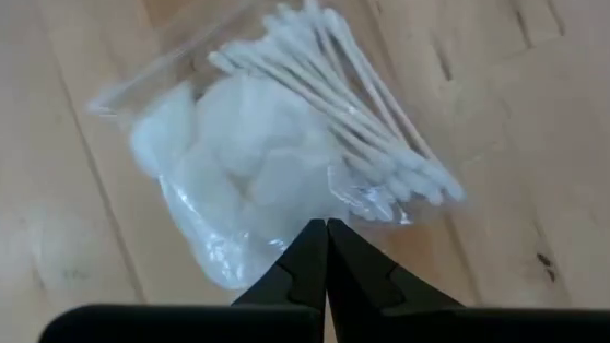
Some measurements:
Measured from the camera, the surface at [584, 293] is 12 cm away.
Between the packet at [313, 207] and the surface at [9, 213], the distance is 13 cm.
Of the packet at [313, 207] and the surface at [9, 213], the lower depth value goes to the packet at [313, 207].
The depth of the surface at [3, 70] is 14 cm.
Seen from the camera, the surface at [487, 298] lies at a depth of 12 cm.
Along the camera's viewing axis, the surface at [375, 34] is 12 cm out.
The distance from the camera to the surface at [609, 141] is 12 cm.
